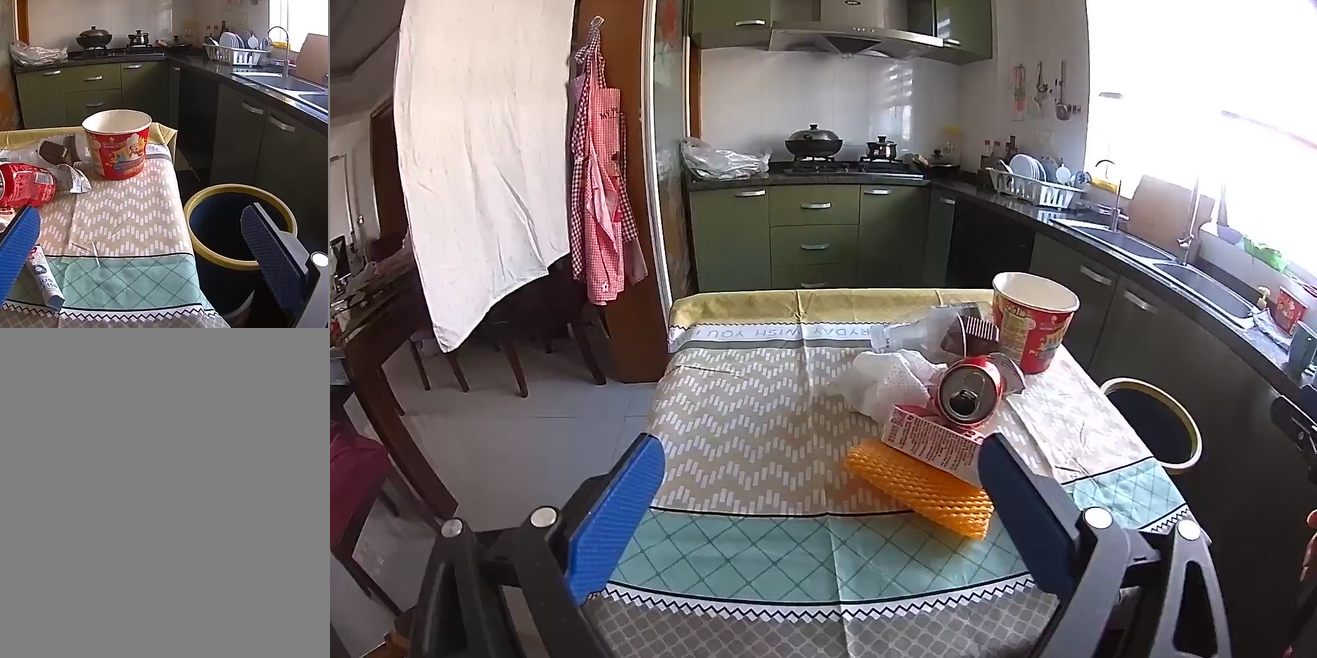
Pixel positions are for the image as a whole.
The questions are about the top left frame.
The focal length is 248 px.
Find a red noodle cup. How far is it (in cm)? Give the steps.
Position in the image: (117, 142)
Opposite edges: (88, 148), (148, 141)
Apparent span = √((148 − 88)² + (148 − 141)²) = 60 px
Physical span ≈ 11.6 cm
Depth = focal length × physical span ÷ apparent span = 248 × 11.6 ÷ 60 = 47.9 cm
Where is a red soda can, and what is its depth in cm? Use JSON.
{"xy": [21, 186], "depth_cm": 34.7}
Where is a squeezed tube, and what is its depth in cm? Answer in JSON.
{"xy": [45, 277], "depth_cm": 24.6}
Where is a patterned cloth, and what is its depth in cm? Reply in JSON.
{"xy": [131, 208], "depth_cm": 40.9}
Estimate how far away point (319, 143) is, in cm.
56.4
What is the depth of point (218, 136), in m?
1.26
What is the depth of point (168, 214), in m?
0.39
